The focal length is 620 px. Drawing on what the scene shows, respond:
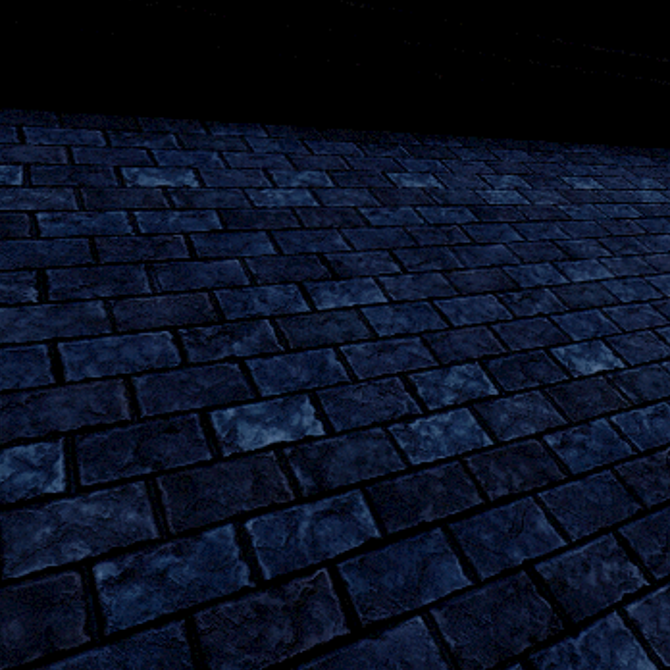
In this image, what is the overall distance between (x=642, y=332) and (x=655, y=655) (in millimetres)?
1625

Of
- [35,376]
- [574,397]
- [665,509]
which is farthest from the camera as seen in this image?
[574,397]

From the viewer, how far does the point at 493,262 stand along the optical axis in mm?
3101

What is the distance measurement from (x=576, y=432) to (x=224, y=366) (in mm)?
1308

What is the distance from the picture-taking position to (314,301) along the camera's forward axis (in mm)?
2494

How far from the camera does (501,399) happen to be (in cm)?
235

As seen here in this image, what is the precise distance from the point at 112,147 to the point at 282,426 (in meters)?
1.82

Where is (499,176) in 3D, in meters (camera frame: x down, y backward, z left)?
(-1.07, -3.99, -1.11)

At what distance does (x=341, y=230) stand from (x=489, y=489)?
4.74 ft

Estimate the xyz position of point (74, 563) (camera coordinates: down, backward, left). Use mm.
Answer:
(520, -1541, 607)

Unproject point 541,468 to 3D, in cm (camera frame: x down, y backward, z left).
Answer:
(44, -214, -70)

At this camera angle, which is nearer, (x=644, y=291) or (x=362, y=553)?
(x=362, y=553)

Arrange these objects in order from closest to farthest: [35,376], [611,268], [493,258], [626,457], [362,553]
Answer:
[362,553] < [35,376] < [626,457] < [493,258] < [611,268]

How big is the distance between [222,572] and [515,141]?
158 inches

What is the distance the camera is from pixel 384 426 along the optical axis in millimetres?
2098

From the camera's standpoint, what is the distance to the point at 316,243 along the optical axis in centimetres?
281

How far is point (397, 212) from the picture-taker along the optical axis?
3.24 metres

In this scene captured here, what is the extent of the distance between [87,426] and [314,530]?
702mm

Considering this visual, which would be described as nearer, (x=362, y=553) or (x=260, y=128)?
(x=362, y=553)

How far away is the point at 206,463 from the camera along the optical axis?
1.83 metres

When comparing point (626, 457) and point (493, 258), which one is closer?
point (626, 457)

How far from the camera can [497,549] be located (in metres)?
1.86

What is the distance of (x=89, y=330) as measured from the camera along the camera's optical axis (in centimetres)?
207
